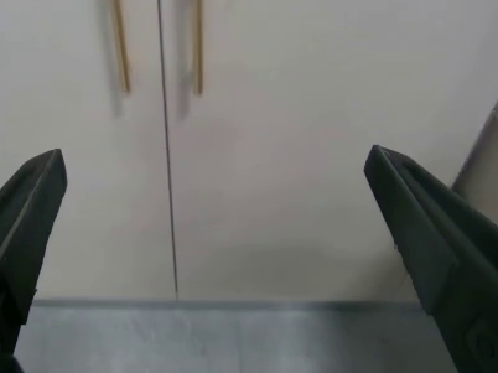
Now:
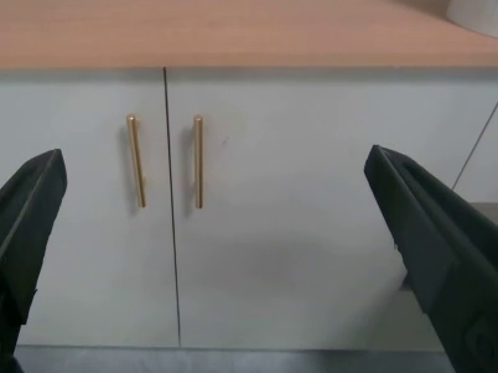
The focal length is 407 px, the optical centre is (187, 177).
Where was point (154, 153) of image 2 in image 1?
[140, 16]
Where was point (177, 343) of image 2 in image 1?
[174, 296]
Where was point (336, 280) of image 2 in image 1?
[359, 209]
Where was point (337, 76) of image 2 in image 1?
out of view
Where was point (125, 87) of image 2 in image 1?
out of view
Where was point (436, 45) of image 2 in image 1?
out of view
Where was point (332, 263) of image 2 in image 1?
[356, 185]
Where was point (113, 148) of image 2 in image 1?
[89, 8]
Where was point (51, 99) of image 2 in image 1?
out of view
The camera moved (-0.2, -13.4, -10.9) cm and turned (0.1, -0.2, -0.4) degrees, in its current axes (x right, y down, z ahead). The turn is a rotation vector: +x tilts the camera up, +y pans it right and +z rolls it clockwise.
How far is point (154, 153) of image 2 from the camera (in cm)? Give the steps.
Same point in image 1: (140, 16)
Lens distortion: small
Corrected for the turn = (140, 16) rotated by (-0.1, 0.2, 0.4) degrees = (143, 17)
Disparity in y = 17 - 153 = -136 px
Pixels from centre = 17 - 177 = -160 px
Depth = (focal length × move down - pixels from centre × move ahead) / disparity = (407 × (-13.4) - (-160) × (-10.9)) / (-136) = (-5453.8 - 1744) / (-136) = -7197.8 / (-136) = 52.9 cm
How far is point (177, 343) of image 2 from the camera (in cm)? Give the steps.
Same point in image 1: (174, 296)
Lens distortion: small
Corrected for the turn = (174, 296) rotated by (-0.1, 0.2, 0.4) degrees = (175, 297)
Disparity in y = 297 - 343 = -46 px
Pixels from centre = 297 - 177 = 120 px
Depth = (focal length × move down - pixels from centre × move ahead) / disparity = (407 × (-13.4) - 120 × (-10.9)) / (-46) = (-5453.8 - (-1308)) / (-46) = -4145.8 / (-46) = 90.1 cm
